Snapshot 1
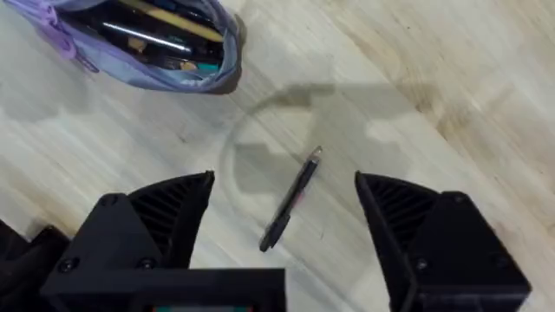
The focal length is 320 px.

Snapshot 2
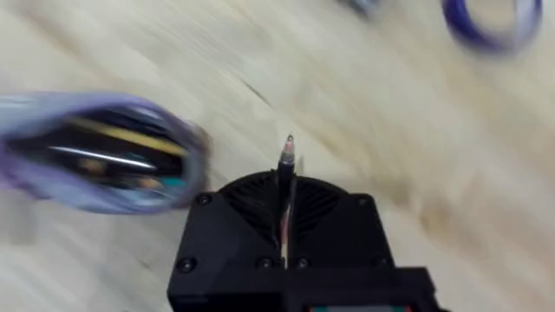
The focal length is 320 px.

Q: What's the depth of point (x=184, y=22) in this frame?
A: 34.1 cm
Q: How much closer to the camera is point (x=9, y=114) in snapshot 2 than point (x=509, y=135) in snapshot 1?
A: 11.1 cm
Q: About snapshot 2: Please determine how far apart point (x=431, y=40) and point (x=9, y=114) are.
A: 40.7 cm
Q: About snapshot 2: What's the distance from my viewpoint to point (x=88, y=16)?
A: 33.6 cm
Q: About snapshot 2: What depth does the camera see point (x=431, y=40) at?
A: 35.6 cm
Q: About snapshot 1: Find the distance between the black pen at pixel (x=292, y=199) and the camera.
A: 37.5 cm
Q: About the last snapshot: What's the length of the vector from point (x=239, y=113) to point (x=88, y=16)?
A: 18.9 cm
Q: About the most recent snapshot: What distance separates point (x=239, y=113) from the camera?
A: 34.0 cm
